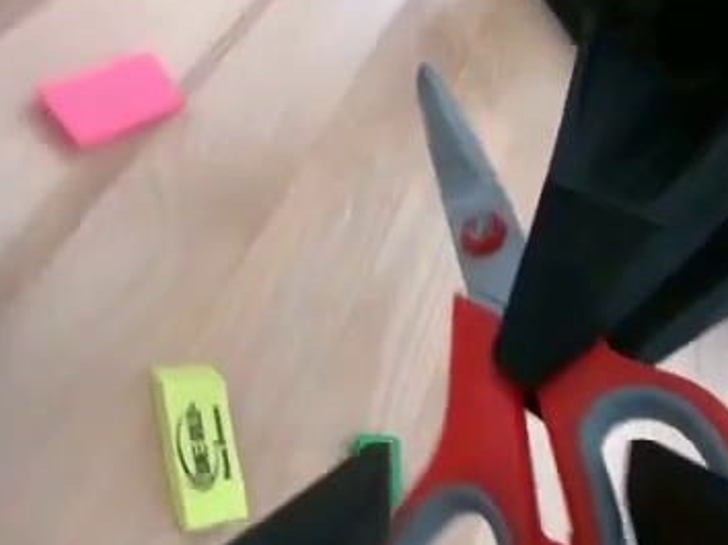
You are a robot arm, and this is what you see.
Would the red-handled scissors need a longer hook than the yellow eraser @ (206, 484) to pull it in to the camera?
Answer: No
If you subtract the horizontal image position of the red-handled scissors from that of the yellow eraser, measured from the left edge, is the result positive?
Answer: No
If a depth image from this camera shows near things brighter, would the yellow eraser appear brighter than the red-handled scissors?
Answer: No
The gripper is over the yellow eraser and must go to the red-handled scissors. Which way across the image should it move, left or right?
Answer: Right
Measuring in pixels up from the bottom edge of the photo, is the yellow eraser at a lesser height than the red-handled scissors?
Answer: Yes
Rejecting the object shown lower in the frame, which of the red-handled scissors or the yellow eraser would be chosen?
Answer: The red-handled scissors
